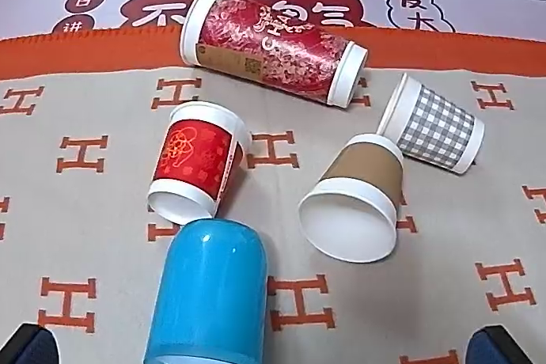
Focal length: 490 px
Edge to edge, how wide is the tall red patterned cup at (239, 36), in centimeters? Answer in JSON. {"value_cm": 7.0}
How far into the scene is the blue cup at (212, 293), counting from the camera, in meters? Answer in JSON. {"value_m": 0.298}
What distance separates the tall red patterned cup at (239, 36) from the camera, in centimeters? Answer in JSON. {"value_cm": 45.1}
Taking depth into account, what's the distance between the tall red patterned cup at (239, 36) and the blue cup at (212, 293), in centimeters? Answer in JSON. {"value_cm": 26.2}
